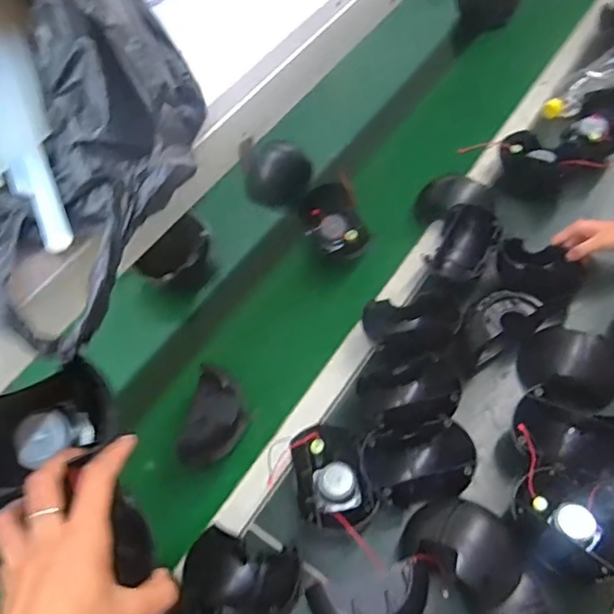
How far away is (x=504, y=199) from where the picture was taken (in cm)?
96.5

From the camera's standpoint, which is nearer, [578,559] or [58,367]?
[58,367]

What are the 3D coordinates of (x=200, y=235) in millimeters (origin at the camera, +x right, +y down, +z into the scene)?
(-169, -113, 905)

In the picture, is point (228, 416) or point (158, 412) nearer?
point (228, 416)

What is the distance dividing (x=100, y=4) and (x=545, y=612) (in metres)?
0.643

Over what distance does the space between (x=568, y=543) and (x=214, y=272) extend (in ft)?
2.054

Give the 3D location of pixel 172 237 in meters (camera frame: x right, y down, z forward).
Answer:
(-0.206, -0.106, 0.878)

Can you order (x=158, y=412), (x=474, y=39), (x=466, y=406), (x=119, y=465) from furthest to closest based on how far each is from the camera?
(x=474, y=39) → (x=158, y=412) → (x=466, y=406) → (x=119, y=465)

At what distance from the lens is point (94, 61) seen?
299 millimetres

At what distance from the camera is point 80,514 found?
36.2cm

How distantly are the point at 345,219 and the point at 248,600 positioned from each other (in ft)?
1.832

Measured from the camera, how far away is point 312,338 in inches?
37.25

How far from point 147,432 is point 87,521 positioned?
1.703ft

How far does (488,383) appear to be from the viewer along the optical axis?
792mm

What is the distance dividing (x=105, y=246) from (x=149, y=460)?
64.3cm

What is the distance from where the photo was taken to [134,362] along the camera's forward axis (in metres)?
0.874

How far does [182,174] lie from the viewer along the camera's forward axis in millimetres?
293

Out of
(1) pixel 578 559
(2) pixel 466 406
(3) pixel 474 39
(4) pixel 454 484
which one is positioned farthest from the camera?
(3) pixel 474 39

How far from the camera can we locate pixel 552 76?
1.166 meters

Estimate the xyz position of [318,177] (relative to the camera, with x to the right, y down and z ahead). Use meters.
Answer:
(0.021, -0.239, 1.063)

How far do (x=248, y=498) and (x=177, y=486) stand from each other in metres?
0.205

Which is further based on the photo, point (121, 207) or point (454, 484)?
point (454, 484)

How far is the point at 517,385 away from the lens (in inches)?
31.01
